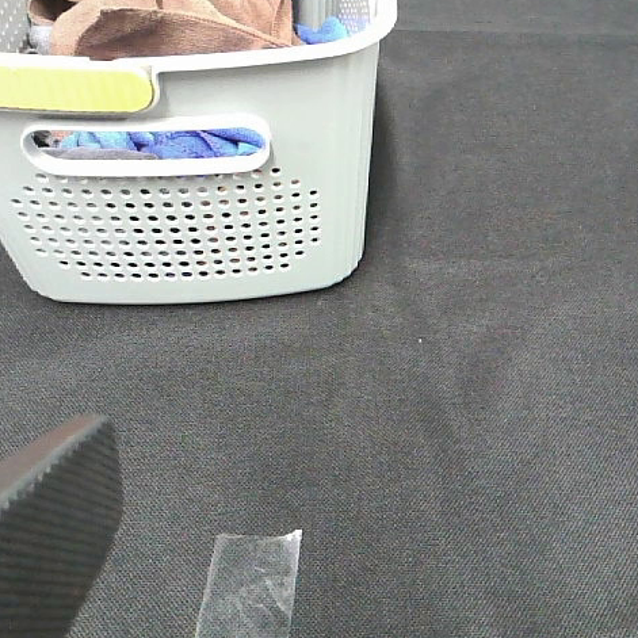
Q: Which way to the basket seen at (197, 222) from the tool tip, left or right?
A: Left.
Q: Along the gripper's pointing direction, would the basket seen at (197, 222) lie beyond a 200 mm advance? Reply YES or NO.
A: YES.
